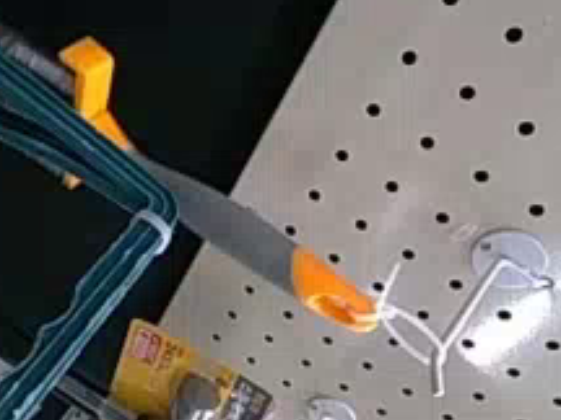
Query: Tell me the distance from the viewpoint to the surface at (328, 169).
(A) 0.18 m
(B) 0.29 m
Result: B
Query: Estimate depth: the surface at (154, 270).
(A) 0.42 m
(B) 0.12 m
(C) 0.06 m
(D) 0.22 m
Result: A
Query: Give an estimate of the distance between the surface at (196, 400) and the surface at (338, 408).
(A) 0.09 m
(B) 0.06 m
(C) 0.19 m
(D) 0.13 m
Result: D
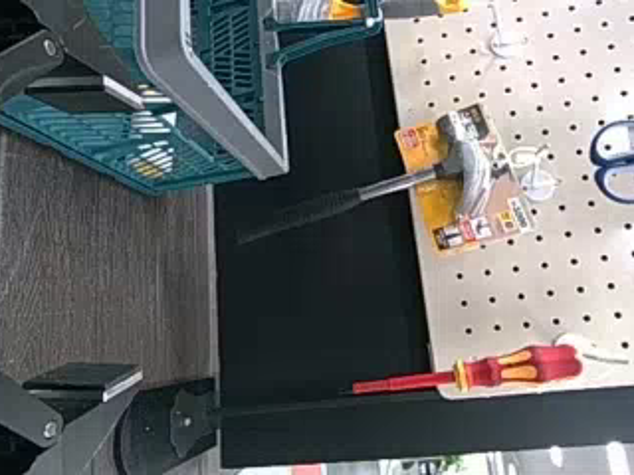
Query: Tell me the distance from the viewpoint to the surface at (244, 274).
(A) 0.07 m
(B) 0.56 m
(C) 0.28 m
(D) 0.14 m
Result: B
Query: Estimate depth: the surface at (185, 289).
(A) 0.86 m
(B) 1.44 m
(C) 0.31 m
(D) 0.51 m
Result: D
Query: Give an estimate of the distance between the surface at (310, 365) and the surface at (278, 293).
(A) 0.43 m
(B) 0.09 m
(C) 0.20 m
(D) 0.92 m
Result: B
